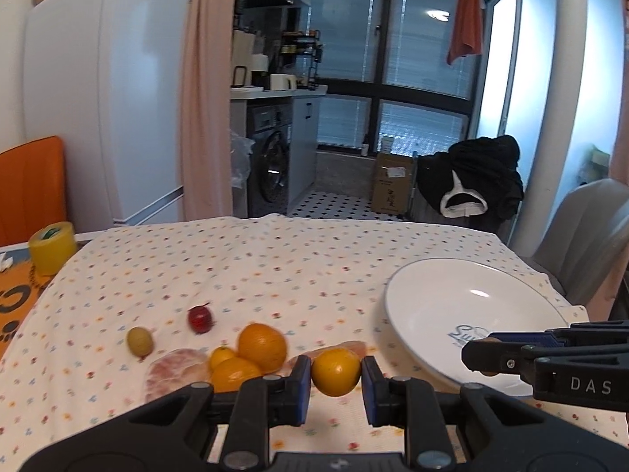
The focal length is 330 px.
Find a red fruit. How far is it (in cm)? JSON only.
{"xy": [200, 320], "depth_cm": 28.7}
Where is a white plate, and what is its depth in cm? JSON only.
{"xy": [430, 309], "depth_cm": 34.2}
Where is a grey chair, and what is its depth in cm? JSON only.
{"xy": [594, 238], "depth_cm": 86.3}
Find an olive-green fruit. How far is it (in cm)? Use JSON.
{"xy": [140, 342], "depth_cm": 25.0}
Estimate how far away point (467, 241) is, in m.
0.532
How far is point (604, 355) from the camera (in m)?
0.110
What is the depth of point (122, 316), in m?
0.294
